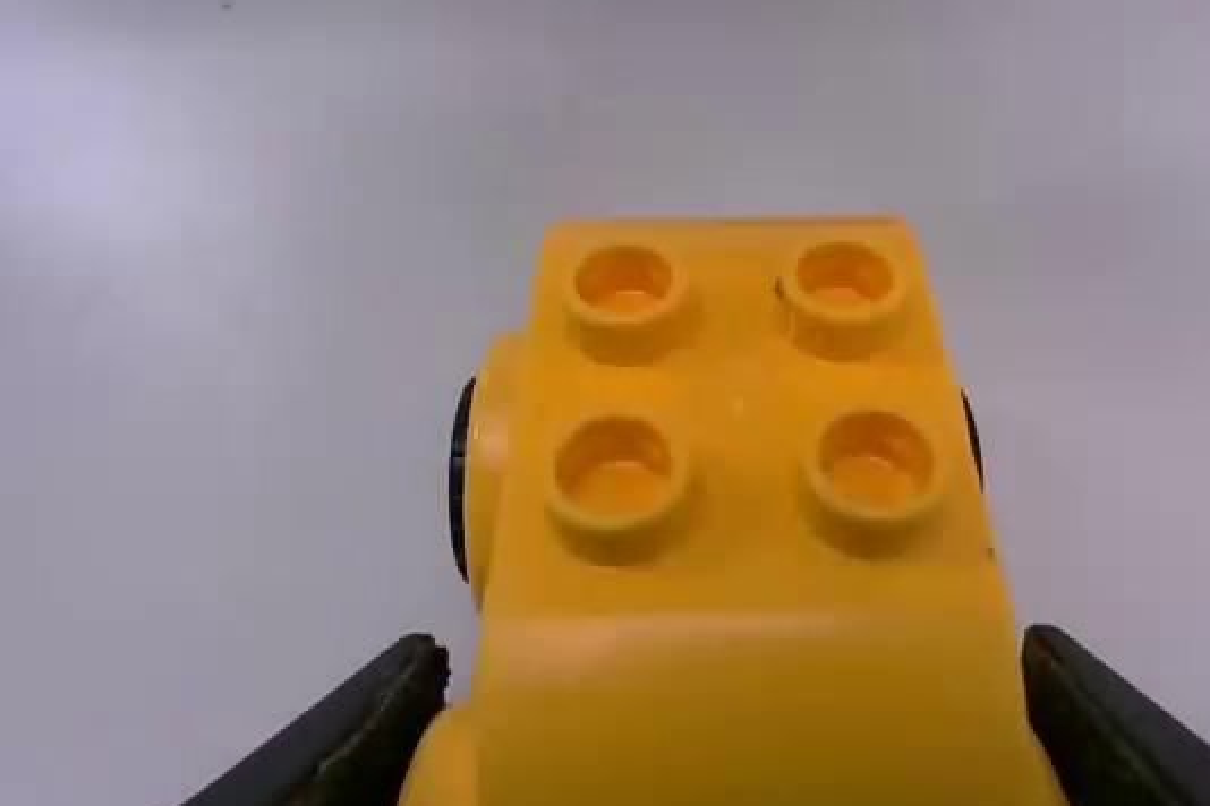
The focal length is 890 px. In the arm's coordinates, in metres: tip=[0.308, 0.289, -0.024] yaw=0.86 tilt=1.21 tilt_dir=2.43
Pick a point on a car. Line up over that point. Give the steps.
Car: at (748, 564)
Going straight down, the gripper lands at: (734, 684)
Error right in the image ≈ 0.001 m
Error up in the image ≈ -0.007 m (as if seen from straight overhead; perspective puts the point's pixel above the landing spot)
Image right, in the arm's axes = (cos(yaw), sin(yaw)) = (cos(0.86), sin(0.86)) = (0.652, 0.758)
Image up, in the arm's axes = (-sin(yaw), cos(yaw)) = (-0.758, 0.652)
Move = error right × image right + error up × image up = 0.001 × (0.652, 0.758) + (-0.007) × (-0.758, 0.652) = (0.006, -0.004) m
New position = tip + move = (0.308, 0.289) + (0.006, -0.004) = (0.314, 0.285) m
Length of the move = √(0.006² + (-0.004)²) = 0.007 m
Lined up before moving (within 0.02 m)? 0.007 < 0.02, so yes
